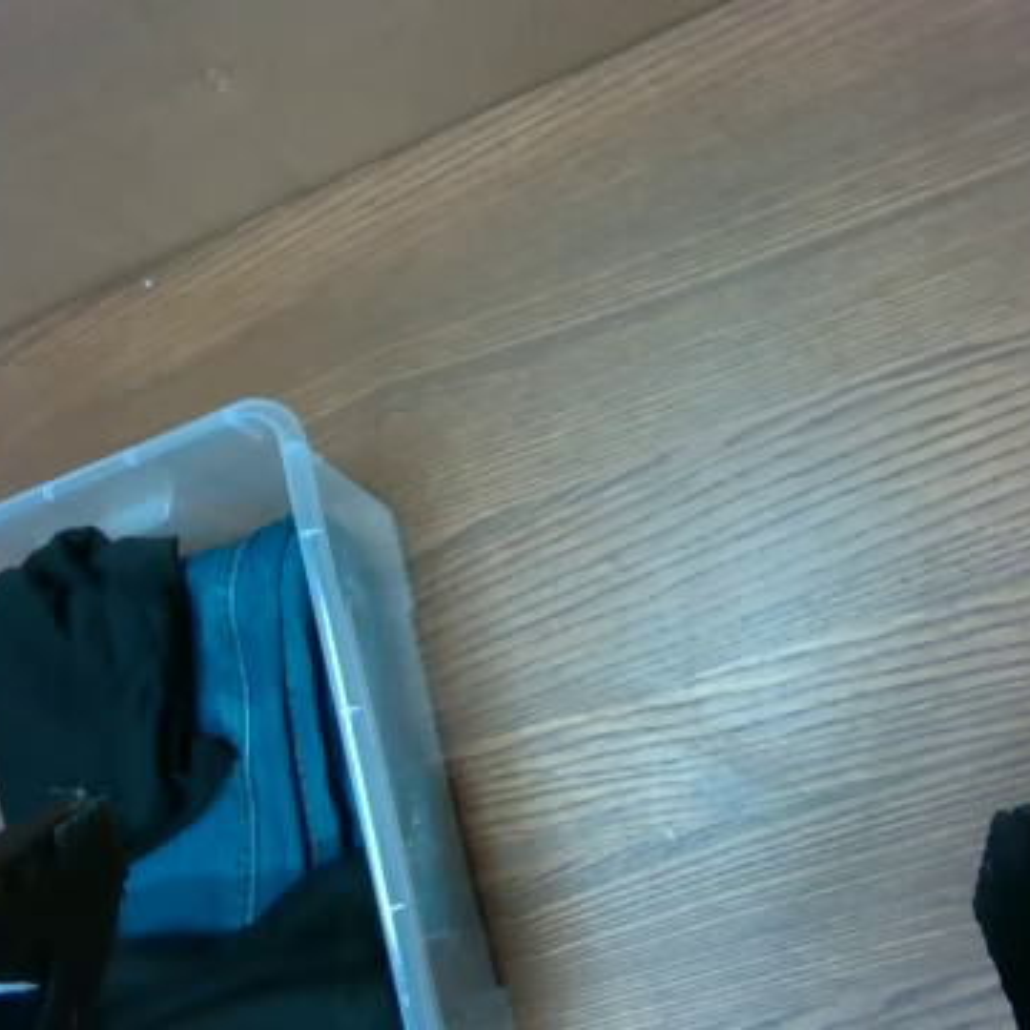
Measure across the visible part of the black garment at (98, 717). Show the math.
True size ≈ 16.3 cm
Endpoints: (49, 544), (137, 855)
Size in the image = √((137 − 49)² + (855 − 544)²) = 323 px
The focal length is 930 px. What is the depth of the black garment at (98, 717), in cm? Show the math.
Distance from the camera = focal length × true size / size in the image = 930 × 16.3 / 323 = 46.9 cm
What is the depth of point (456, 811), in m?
0.50
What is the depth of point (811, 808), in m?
0.46
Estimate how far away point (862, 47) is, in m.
0.53
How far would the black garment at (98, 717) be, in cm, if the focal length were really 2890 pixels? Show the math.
Distance from the camera = focal length × true size / size in the image = 2890 × 16.3 / 323 = 145.8 cm
